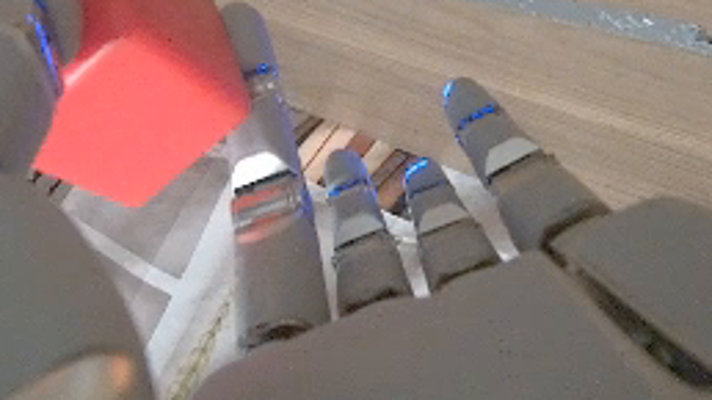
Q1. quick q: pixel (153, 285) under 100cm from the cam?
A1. yes

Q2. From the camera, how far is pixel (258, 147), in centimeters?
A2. approximately 14.6cm

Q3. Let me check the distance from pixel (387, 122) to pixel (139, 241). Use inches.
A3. approximately 12.6in

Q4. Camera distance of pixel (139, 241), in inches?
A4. approximately 27.6in

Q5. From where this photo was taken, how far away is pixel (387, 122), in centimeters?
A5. approximately 57.2cm

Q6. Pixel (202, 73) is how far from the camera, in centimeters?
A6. approximately 13.4cm

